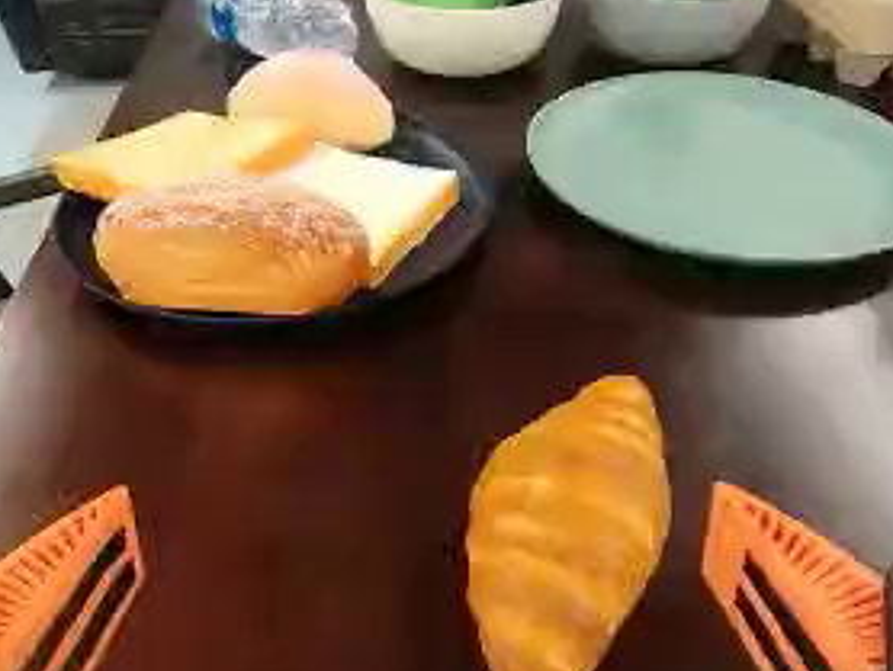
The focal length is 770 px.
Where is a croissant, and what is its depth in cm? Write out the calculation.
Position in the image: (570, 547)
Edge pixels: (464, 545), (663, 545)
Size in pixels = 663 - 464 = 199 px
Physical size ≈ 6.5 cm
Depth = focal length * physical size / size in pixels = 770 * 6.5 / 199 = 25.2 cm
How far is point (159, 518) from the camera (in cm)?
29.6
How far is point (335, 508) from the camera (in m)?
0.300
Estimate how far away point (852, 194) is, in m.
0.474
